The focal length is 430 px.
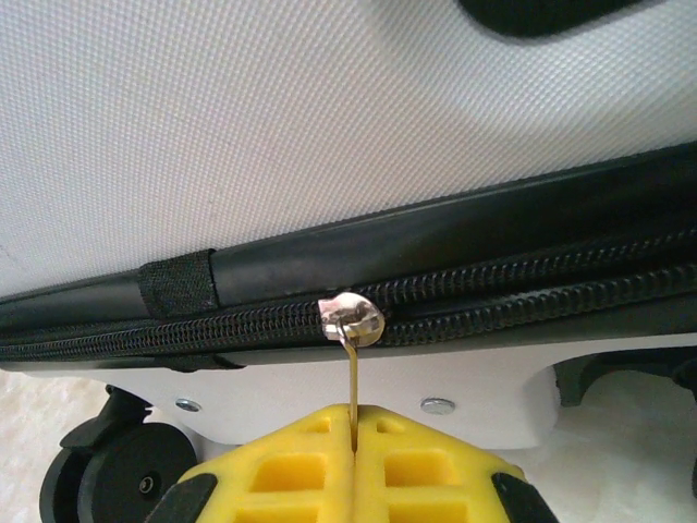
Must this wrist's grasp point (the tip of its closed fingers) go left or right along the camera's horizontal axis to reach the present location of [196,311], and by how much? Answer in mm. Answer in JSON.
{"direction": "left", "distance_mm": 39}

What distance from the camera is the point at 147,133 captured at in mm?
86

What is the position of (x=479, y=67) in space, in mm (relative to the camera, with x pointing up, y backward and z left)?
(32, -68, -21)

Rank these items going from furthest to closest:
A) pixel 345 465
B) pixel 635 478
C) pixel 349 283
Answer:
pixel 635 478
pixel 349 283
pixel 345 465

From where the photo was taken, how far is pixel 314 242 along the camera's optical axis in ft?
0.299

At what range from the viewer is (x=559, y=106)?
0.225ft

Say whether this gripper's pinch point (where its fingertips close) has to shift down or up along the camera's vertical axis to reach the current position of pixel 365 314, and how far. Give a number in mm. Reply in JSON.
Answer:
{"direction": "up", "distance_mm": 25}

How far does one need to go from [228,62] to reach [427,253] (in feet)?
0.164

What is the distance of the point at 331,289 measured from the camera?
3.66 inches

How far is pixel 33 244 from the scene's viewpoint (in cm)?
11.4

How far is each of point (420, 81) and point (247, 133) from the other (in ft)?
0.110

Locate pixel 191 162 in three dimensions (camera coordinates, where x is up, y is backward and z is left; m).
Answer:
(0.021, -0.089, 0.033)

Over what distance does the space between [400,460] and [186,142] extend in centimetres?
7.2

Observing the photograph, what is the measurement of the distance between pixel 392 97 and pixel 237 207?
0.041m

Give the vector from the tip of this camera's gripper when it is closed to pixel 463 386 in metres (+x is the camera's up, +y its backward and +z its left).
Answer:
(0.000, -0.033, -0.033)

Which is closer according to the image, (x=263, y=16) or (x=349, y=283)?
(x=263, y=16)

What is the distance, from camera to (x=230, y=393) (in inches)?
6.45

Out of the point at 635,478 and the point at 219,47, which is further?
the point at 635,478

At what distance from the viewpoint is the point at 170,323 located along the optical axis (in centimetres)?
11.1

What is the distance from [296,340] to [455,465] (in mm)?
46

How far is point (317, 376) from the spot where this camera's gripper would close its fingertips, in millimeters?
45

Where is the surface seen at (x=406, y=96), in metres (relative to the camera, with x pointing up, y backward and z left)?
(0.029, -0.072, -0.010)

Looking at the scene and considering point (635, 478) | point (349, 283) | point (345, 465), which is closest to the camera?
point (345, 465)

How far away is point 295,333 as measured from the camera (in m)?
0.097

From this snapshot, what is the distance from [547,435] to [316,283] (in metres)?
0.118

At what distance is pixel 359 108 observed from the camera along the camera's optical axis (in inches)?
2.94

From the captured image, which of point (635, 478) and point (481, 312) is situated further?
point (635, 478)
